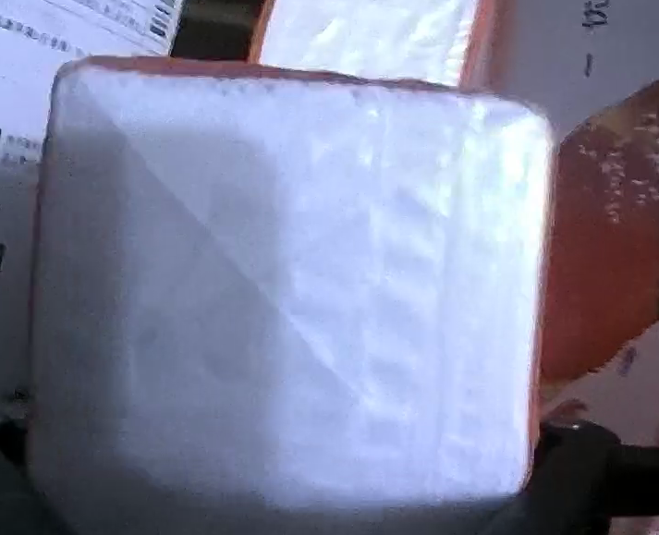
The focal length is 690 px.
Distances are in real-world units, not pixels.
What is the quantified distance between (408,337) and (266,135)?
0.032m

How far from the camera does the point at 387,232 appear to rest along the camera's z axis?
0.089 meters

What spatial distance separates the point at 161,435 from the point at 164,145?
0.125ft

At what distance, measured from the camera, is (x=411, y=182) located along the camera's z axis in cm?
8.9

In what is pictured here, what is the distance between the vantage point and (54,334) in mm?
87

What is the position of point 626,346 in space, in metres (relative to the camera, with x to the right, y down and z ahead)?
(0.067, 0.018, 0.146)

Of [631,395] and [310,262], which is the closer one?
[310,262]

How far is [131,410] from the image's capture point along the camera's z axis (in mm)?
87

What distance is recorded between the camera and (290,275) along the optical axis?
0.088m

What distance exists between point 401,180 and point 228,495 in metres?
0.047

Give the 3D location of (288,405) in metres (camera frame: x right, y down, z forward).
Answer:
(-0.005, 0.018, 0.089)

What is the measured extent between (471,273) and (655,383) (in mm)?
75

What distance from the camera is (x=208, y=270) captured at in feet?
0.287

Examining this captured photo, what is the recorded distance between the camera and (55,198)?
0.086 metres

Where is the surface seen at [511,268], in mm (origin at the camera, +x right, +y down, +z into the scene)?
(24, 0, 90)

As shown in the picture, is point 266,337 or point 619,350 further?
point 619,350

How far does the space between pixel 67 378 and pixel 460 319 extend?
0.173 feet

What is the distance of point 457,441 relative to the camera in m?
0.090

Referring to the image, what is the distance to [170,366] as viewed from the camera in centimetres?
8.8
